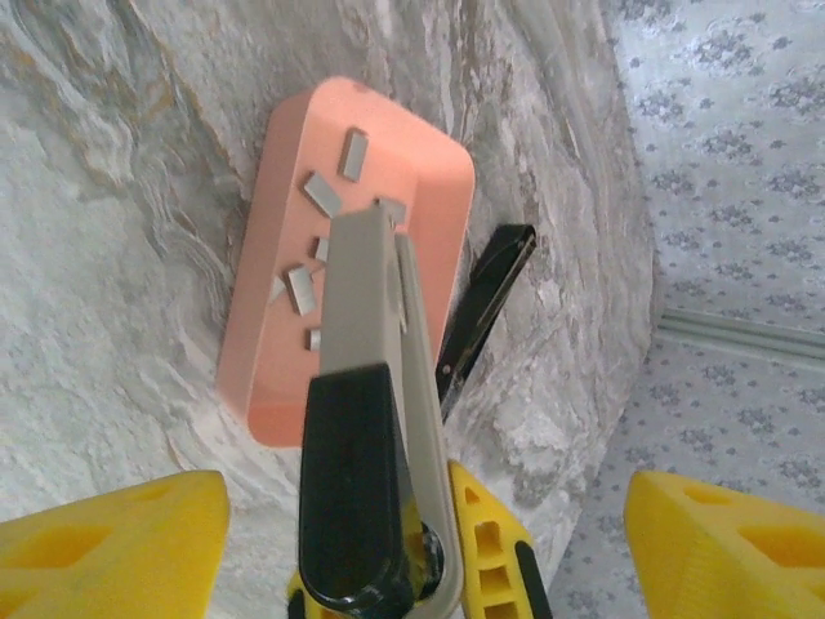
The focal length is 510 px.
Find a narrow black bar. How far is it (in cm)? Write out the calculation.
Location: (484, 303)
Endpoints: (457, 306), (492, 324)
Span in the image = √((492 − 457)² + (324 − 306)²) = 39 px
Actual span ≈ 3.1 cm
Distance = focal length × actual span ÷ span in the image = 510 × 3.1 ÷ 39 = 40.5 cm
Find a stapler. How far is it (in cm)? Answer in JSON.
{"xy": [368, 387], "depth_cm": 14.4}
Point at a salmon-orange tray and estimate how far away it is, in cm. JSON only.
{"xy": [264, 387], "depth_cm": 28.3}
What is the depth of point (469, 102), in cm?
37.0
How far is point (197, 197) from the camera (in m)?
0.238
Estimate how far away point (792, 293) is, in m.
0.700
